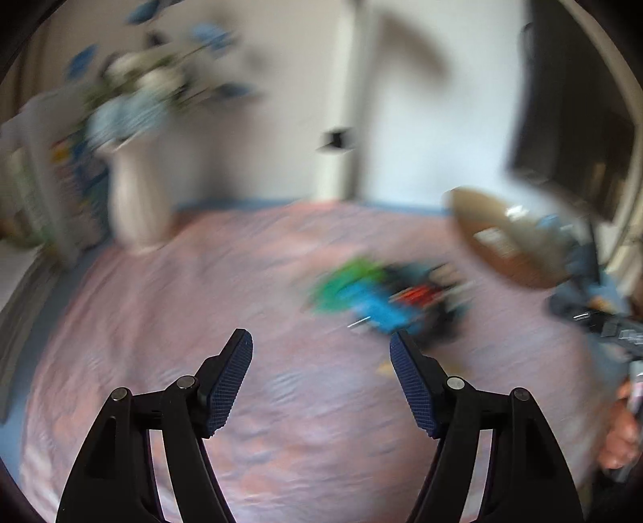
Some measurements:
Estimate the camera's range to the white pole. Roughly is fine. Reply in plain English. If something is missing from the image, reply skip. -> 30 cm.
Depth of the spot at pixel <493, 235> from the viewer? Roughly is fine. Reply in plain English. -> 37 cm or so.
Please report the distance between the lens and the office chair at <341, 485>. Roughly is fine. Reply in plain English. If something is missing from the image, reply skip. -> skip
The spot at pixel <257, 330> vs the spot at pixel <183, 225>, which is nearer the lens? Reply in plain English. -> That's the spot at pixel <257, 330>.
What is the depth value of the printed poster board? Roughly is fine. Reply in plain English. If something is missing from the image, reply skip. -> skip
